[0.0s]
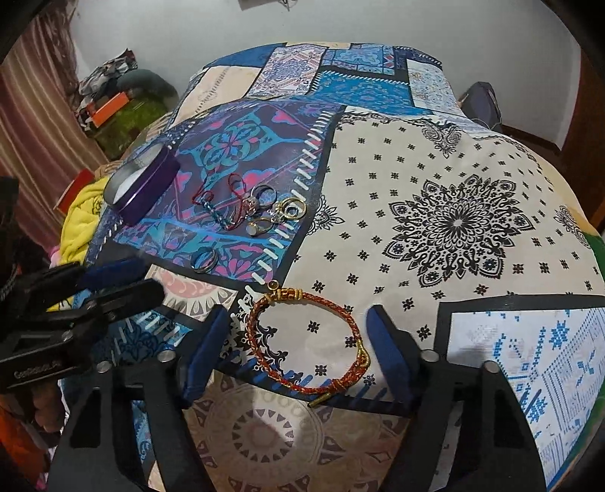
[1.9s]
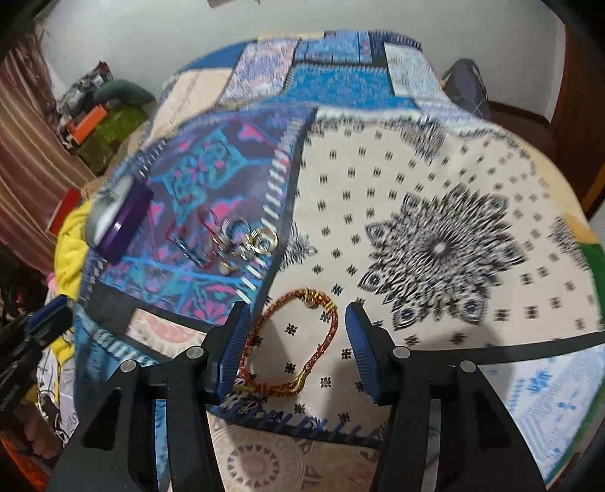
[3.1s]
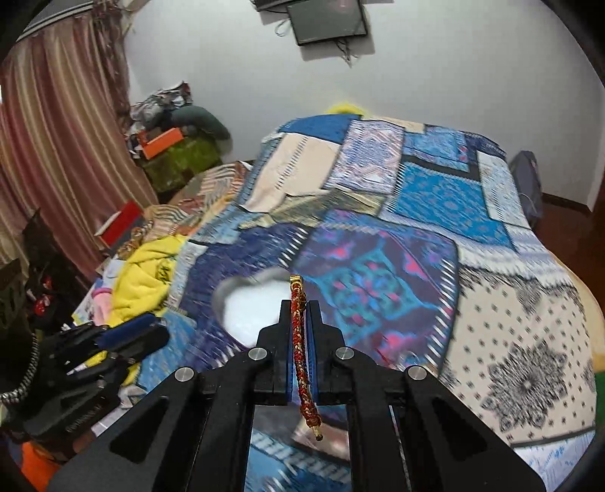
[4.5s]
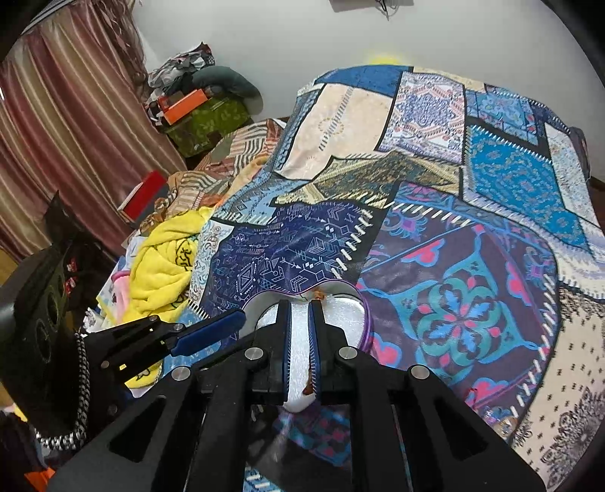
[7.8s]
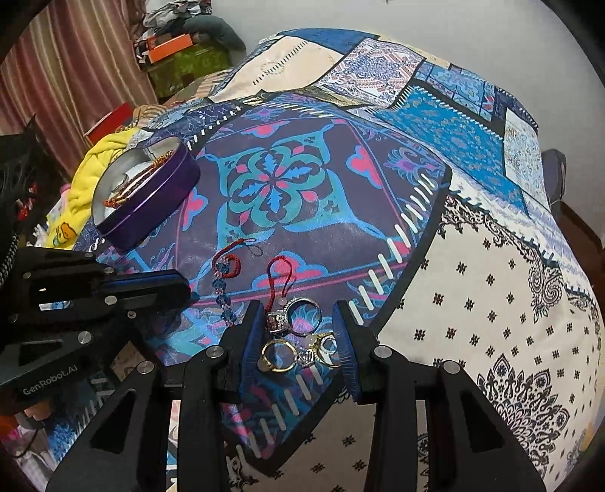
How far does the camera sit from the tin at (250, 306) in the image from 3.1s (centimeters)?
24.8

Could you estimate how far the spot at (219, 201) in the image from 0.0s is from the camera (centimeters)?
19.4

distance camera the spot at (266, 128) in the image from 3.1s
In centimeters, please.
144.2

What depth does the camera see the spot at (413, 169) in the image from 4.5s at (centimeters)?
27.1

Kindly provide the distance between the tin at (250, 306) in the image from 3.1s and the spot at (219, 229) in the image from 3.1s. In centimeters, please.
23.7

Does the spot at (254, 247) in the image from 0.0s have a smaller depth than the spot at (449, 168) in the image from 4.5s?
Yes

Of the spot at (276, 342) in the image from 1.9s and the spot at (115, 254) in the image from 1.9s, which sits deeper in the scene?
spot at (115, 254) in the image from 1.9s

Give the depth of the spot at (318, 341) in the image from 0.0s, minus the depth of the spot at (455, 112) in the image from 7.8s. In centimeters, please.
-19.4

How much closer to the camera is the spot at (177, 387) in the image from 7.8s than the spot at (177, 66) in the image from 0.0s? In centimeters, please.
102.6

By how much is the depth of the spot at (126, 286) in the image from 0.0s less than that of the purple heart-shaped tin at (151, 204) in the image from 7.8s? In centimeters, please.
3.5

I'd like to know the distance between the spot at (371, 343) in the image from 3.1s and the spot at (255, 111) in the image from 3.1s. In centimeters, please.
158.5

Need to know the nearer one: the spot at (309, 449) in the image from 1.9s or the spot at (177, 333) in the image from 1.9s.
spot at (309, 449) in the image from 1.9s

